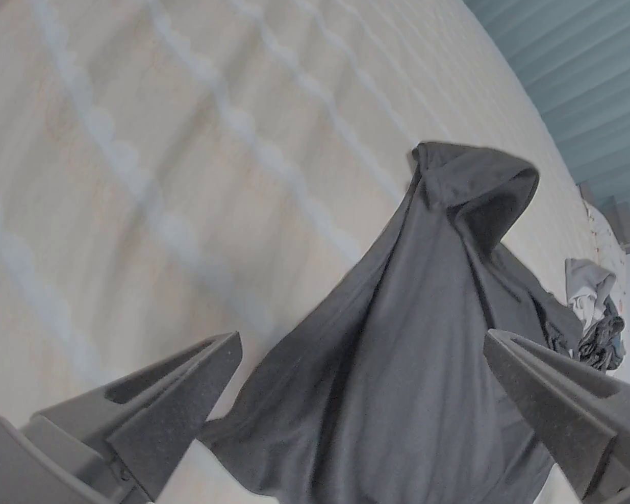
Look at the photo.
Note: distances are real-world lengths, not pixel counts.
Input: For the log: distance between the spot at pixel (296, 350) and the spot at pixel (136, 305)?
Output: 86 millimetres
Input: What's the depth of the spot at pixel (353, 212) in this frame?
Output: 189 millimetres
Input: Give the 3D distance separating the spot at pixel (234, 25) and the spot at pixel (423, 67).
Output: 272 millimetres
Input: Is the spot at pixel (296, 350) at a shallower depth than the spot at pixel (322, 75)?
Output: yes
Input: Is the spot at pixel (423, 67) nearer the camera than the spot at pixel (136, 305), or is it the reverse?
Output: the spot at pixel (136, 305)
